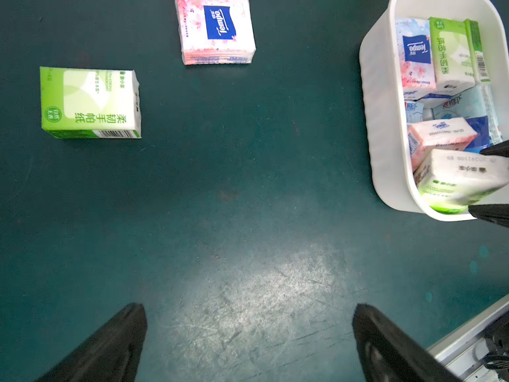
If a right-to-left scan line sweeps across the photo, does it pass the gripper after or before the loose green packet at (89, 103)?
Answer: Before
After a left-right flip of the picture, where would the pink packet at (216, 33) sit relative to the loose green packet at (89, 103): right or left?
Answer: Left
